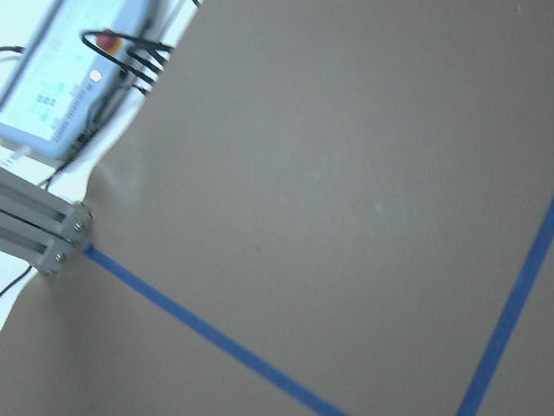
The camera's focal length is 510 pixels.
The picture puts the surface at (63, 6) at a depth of 0.77 m.
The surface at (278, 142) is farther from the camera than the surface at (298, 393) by 0.08 m.
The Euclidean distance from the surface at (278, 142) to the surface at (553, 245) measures 0.21 m.
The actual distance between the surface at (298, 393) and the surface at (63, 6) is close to 0.69 m.
